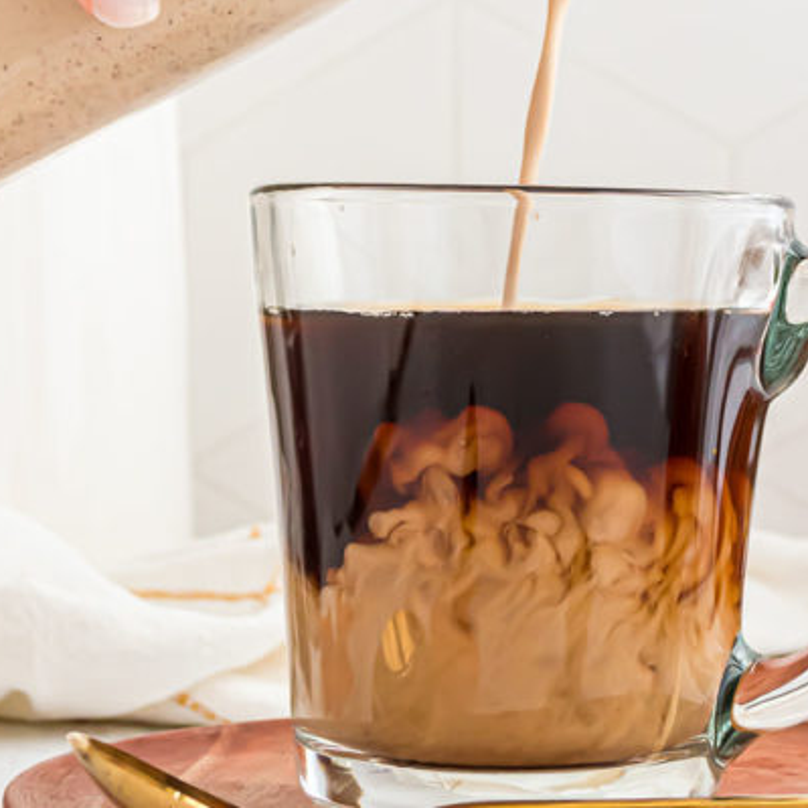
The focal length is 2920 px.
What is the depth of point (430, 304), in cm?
46.1
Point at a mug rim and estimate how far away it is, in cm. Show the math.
Position in the image: (507, 189)
Edges: (256, 189), (790, 201)
Apparent size = √((790 − 256)² + (201 − 189)²) = 534 px
Physical size ≈ 8.4 cm
Depth = focal length × physical size / apparent size = 2920 × 8.4 / 534 = 45.9 cm
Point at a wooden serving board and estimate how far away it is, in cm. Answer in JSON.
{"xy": [758, 770], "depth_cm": 49.8}
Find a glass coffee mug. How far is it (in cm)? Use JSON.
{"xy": [561, 478], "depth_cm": 46.1}
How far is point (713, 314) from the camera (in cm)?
47.3
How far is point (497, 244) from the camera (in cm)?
46.1
